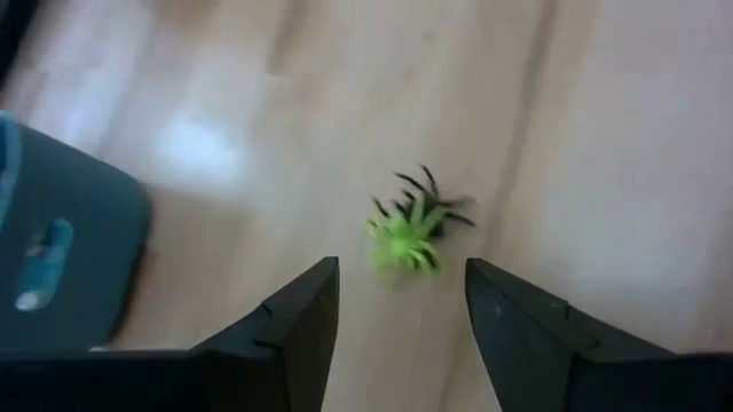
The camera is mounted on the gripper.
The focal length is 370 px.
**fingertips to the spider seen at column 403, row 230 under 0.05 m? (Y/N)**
Y

